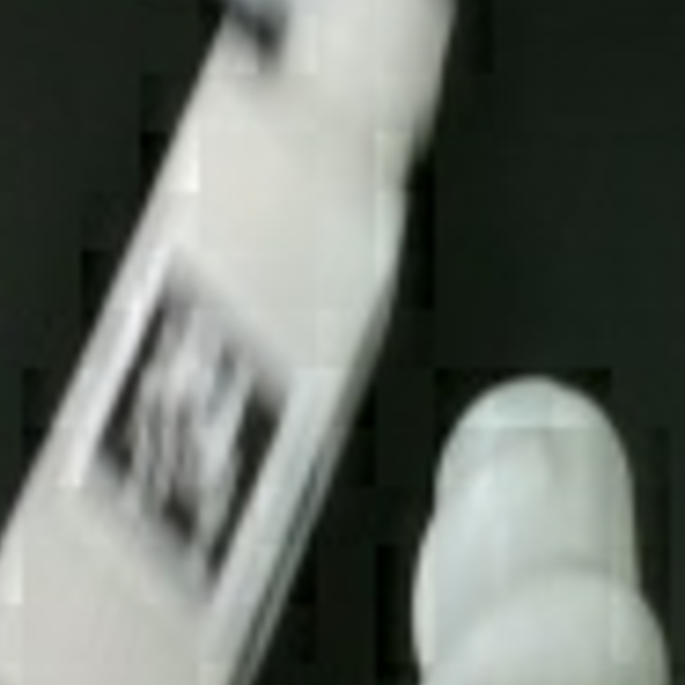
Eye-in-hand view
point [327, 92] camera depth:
179 millimetres.
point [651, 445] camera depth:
196 millimetres.
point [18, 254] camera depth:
197 millimetres.
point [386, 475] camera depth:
193 millimetres.
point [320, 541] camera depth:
191 millimetres.
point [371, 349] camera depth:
179 millimetres.
